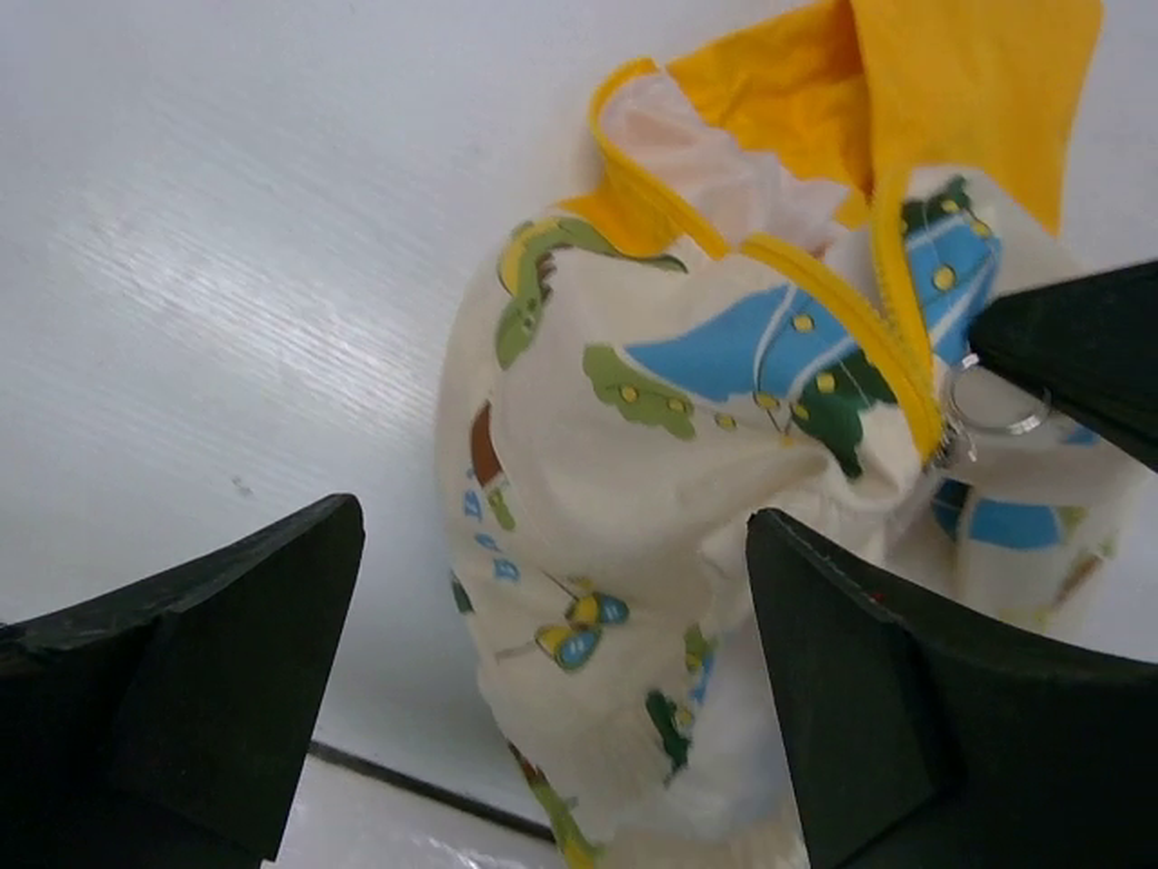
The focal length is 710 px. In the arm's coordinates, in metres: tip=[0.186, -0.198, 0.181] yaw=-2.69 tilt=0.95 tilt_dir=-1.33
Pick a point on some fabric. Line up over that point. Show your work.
Fabric: pixel (713, 339)
Going straight down, the gripper lands at: (456, 491)
Gap right in the picture ≈ 0.048 m
Gap up in the picture ≈ 0.044 m
Picture right, in the arm's axes = (cos(yaw), sin(yaw)) = (cos(-2.69), sin(-2.69)) = (-0.900, -0.436)
Picture up, in the arm's axes = (-sin(yaw), cos(yaw)) = (0.436, -0.900)
Move = gap right × picture right + gap up × picture up = 0.048 × (-0.900, -0.436) + 0.044 × (0.436, -0.900) = (-0.024, -0.061) m
Target = tip + move = (0.186, -0.198) + (-0.024, -0.061) = (0.162, -0.259) m
Distance to move = √((-0.024)² + (-0.061)²) = 0.066 m
Lined up before the move (within 0.02 m)? 0.066 ≥ 0.02, so no
